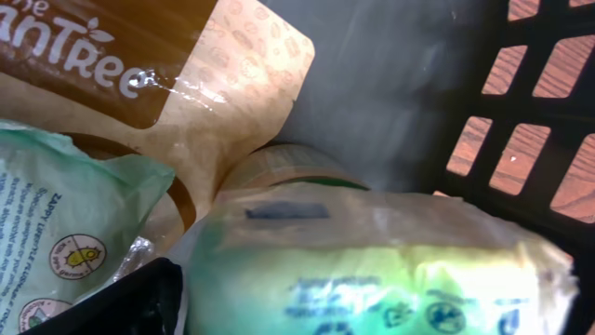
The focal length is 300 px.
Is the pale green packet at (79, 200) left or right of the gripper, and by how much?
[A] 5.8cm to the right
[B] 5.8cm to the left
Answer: B
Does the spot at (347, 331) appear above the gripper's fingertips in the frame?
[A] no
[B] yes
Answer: A
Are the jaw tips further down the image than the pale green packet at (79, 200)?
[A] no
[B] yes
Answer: B
